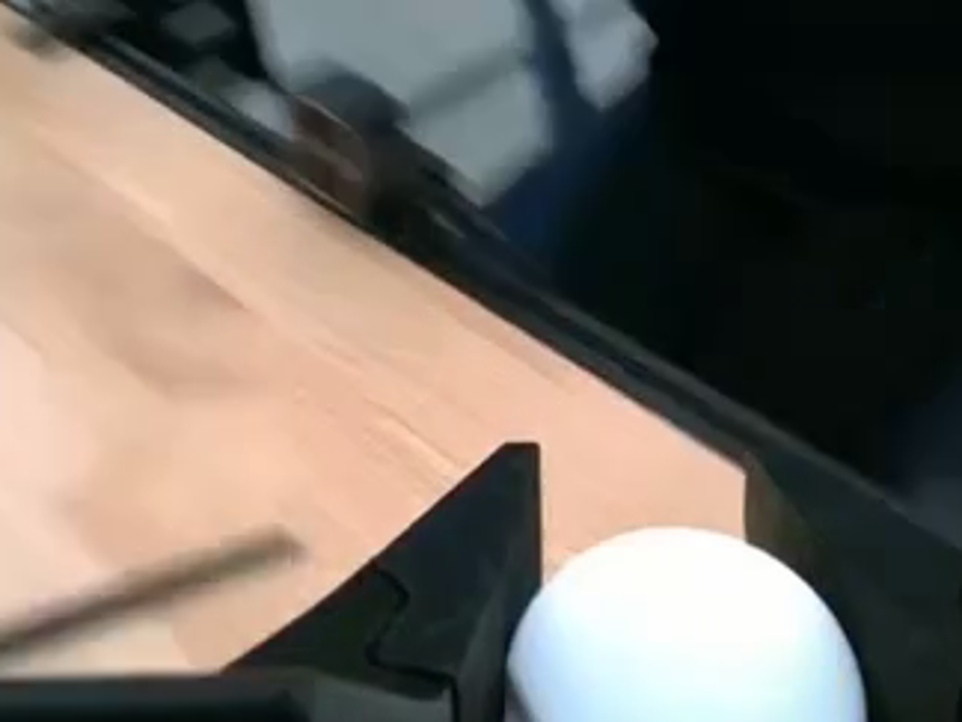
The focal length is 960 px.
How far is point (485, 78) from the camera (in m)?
1.891
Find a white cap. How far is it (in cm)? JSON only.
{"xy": [687, 717], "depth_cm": 7.1}
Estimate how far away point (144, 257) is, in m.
0.387
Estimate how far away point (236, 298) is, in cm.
36.8
